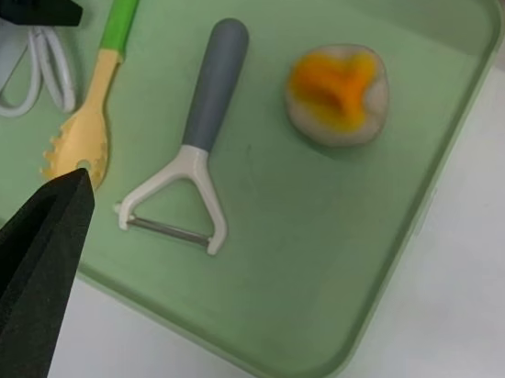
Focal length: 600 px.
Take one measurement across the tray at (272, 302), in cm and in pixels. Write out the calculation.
Actual span ≈ 25.4 cm
Edge pixels: (69, 42), (424, 204)
Apparent span = √((424 − 69)² + (204 − 42)²) = 390 px
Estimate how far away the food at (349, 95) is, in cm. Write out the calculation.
Actual span ≈ 5.7 cm
Edge pixels: (286, 95), (388, 95)
Apparent span = 388 − 286 = 102 px
Depth = focal length × actual span / apparent span = 600 × 5.7 / 102 = 33.5 cm
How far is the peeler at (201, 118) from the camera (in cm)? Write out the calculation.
Actual span ≈ 13.7 cm
Edge pixels: (167, 235), (231, 18)
Apparent span = √((231 − 167)² + (235 − 18)²) = 226 px
Depth = focal length × actual span / apparent span = 600 × 13.7 / 226 = 36.4 cm
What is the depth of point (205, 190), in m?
0.35
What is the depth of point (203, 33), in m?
0.39
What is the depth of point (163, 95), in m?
0.38
